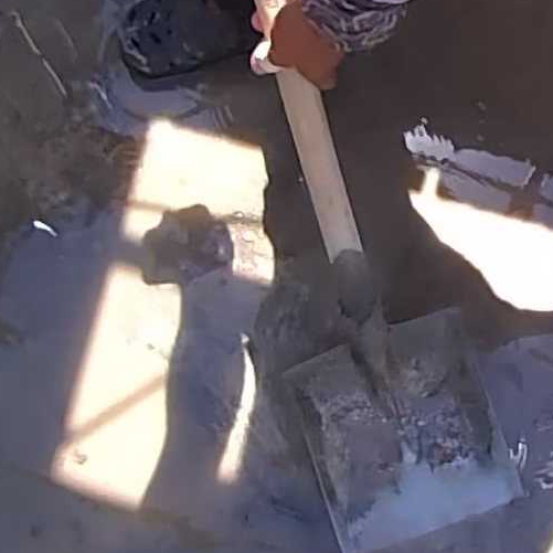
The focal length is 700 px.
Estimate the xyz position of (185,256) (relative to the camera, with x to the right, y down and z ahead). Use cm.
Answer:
(-12.5, -2.4, 100.2)

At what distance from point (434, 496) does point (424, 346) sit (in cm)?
20.2

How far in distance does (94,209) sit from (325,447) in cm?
48.9

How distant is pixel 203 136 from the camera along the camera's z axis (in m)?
1.073

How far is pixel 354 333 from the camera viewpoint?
2.631 ft

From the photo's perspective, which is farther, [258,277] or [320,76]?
[258,277]

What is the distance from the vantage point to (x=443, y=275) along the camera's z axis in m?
0.963

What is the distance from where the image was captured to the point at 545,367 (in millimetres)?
910

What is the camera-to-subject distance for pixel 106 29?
1.082 meters

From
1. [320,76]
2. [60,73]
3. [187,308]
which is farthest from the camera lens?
[60,73]

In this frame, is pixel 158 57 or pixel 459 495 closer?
pixel 459 495

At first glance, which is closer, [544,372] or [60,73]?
[544,372]

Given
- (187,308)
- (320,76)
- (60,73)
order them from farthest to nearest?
(60,73) > (187,308) > (320,76)

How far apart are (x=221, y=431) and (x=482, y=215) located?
0.480 m

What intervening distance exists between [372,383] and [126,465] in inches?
13.54

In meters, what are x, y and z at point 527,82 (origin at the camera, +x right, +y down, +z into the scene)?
(0.370, -0.282, 1.041)

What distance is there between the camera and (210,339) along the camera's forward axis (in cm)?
96.1

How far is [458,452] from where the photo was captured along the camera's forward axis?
2.859 ft

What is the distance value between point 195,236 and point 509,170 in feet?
1.526

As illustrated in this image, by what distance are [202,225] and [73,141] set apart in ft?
0.775

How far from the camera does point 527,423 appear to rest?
892mm

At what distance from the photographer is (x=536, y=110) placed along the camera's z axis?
104.7 centimetres

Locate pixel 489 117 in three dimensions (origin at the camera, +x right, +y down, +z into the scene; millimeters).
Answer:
(311, -226, 1023)
